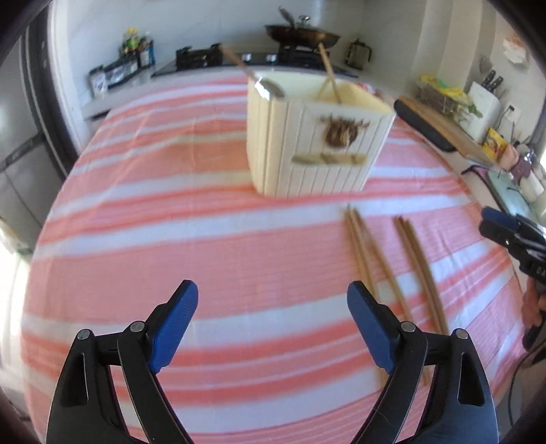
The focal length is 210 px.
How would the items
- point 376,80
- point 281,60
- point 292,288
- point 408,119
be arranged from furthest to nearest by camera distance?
point 376,80 → point 281,60 → point 408,119 → point 292,288

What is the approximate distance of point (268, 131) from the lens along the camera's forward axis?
0.18m

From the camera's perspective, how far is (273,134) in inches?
7.28

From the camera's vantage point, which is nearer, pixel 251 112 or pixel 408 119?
pixel 251 112

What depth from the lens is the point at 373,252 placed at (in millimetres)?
218

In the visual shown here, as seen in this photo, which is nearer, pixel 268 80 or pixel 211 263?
pixel 211 263

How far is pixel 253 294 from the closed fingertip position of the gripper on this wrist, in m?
0.06

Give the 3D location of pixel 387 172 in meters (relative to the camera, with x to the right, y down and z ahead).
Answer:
(0.201, -0.091, 0.315)

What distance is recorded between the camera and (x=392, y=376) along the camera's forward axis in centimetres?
4.4

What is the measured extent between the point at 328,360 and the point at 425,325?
0.396ft

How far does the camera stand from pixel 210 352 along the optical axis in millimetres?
147

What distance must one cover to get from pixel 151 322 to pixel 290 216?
191 millimetres

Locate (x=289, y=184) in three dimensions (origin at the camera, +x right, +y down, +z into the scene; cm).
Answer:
(2.1, -4.7, 23.9)

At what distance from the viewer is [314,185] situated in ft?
0.81

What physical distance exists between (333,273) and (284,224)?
7.5 cm

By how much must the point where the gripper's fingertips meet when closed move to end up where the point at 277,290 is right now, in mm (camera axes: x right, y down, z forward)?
(6, 24, 56)

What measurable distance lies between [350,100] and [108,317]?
0.40 metres

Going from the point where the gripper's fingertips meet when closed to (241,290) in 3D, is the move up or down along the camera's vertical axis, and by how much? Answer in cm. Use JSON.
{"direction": "down", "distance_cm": 2.4}

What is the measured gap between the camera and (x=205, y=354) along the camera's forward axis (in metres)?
0.15

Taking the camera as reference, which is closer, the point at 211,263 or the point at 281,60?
the point at 211,263

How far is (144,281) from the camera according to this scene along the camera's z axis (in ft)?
0.58

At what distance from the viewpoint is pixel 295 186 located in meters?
0.24

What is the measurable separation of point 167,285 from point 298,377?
14.4 centimetres

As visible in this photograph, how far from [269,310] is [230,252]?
0.228 ft

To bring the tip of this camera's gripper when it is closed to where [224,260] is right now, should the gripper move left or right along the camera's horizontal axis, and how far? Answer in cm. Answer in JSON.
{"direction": "left", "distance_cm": 4.5}

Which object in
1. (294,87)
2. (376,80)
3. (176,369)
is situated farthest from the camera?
(376,80)

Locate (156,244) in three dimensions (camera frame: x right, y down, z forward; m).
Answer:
(-0.122, 0.020, 0.201)
